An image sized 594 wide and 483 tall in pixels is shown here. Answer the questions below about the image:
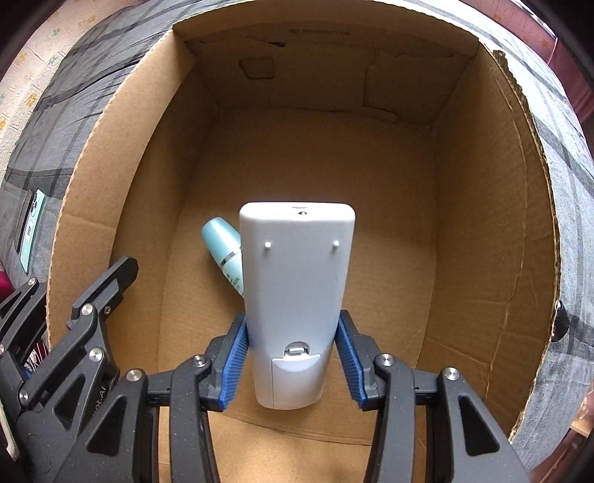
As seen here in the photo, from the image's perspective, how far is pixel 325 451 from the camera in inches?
5.03

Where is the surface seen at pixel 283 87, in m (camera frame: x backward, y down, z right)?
(-0.153, -0.143, -0.008)

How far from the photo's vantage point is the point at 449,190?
5.25 inches

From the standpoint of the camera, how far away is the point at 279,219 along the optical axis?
0.08 m

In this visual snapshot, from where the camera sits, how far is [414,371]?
74mm

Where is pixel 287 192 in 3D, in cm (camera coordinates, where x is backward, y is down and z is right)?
(-16.6, -4.9, -0.4)

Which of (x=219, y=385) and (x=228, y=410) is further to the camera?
(x=228, y=410)

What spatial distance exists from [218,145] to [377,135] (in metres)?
0.14

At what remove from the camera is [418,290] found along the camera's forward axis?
0.15 metres

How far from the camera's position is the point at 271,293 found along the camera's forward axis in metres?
0.09

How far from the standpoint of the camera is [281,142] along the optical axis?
0.17 m

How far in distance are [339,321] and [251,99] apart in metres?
0.20

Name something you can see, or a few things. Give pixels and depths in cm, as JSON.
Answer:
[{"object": "white plastic remote control", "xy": [297, 297], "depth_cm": 9.2}]

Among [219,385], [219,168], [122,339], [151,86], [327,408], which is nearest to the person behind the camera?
[219,385]

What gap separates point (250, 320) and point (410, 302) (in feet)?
0.38

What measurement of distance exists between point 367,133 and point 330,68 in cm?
6.4

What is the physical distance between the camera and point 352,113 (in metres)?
0.17

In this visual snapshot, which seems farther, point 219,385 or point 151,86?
point 151,86
